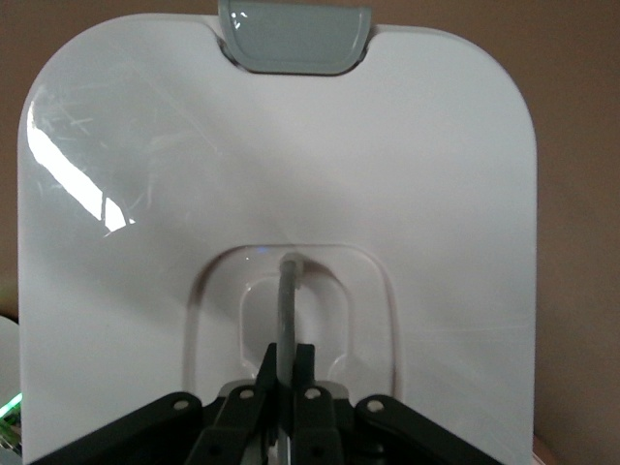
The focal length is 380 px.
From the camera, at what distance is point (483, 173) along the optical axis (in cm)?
16.5

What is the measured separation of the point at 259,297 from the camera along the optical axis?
165mm

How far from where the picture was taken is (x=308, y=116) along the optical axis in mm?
160

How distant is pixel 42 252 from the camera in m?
0.155

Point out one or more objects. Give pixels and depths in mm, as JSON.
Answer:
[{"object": "lid", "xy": [145, 194], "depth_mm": 158}]

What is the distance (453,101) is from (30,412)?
0.224 meters

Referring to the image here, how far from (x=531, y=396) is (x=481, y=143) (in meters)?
0.117

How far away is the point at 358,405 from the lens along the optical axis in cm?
11.2

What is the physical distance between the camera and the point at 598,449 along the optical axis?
519 mm

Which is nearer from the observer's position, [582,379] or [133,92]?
[133,92]

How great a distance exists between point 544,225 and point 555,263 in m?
0.051

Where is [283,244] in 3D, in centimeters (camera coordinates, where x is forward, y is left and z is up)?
(16.3, 1.3, -0.3)

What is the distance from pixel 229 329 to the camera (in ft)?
0.542

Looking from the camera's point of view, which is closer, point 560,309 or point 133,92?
point 133,92

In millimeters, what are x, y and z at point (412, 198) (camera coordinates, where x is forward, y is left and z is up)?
(164, -43, 17)

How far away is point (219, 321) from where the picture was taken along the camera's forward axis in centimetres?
16.5

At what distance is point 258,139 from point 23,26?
0.453 meters
